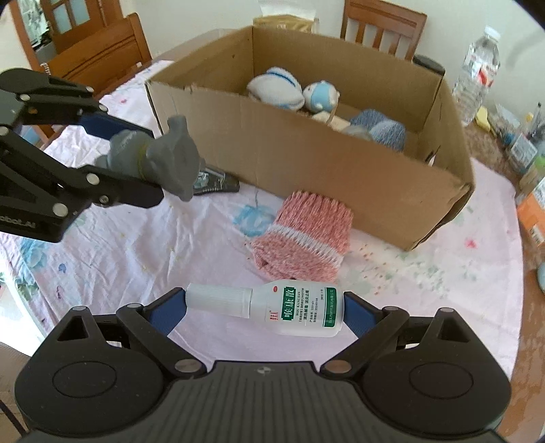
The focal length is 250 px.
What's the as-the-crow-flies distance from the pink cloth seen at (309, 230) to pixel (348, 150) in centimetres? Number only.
6.7
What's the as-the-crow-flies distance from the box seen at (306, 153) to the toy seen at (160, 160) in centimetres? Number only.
10.4
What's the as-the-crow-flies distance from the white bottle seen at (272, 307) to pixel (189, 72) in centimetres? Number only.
25.9
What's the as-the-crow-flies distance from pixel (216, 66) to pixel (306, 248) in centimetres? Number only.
25.4
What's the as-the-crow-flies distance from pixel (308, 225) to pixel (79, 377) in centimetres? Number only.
17.6
